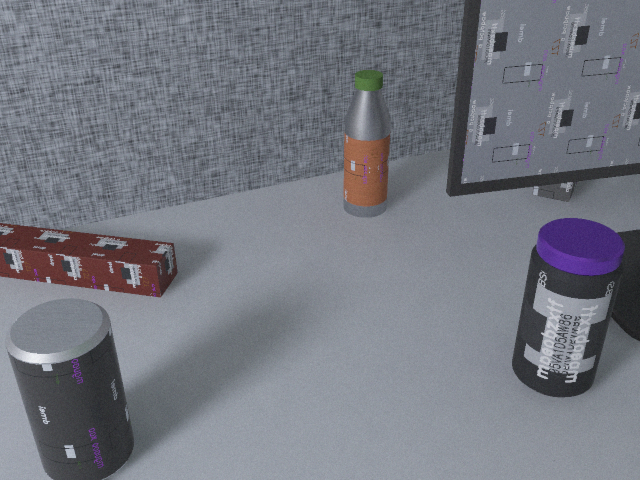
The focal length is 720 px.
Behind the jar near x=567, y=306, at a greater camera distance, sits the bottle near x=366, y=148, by 25 cm.
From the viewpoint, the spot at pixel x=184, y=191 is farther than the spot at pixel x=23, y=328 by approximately 67 cm.
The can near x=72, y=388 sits 46 cm from the camera.
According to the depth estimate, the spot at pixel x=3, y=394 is 59 cm from the camera.
